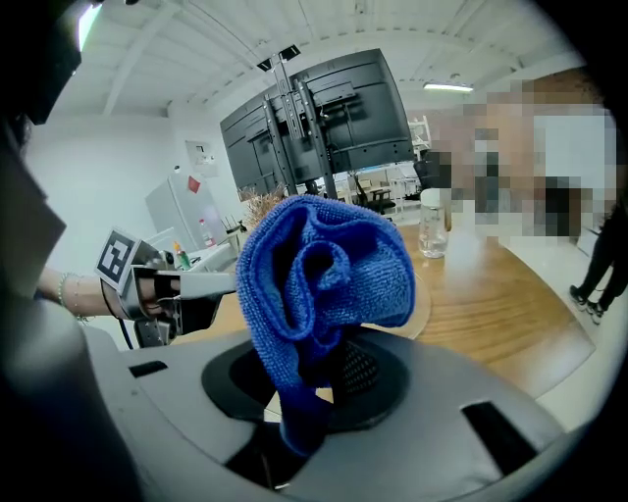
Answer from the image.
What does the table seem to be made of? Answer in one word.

Wood

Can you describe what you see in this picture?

A bunched blue cloth is held up in front of the camera above a wooden table, with the back of a large screen and an office-like room behind it.

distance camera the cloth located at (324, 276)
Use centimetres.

about 6.9 centimetres

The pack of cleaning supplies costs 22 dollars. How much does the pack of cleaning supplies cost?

22 dollars

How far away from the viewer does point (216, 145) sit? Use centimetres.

about 191.8 centimetres

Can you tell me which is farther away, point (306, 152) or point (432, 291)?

point (306, 152)

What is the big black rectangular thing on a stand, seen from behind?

A large screen or TV

